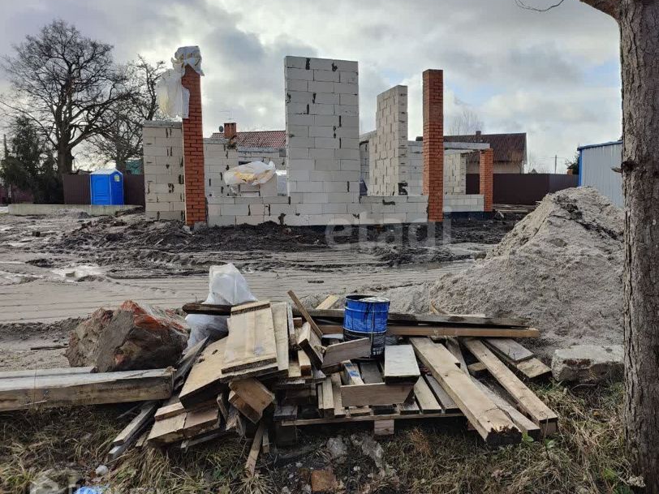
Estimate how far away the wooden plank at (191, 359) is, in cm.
302.4
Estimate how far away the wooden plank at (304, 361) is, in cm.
272.1
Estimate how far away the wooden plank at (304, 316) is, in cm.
351.8
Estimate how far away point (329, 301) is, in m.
4.598
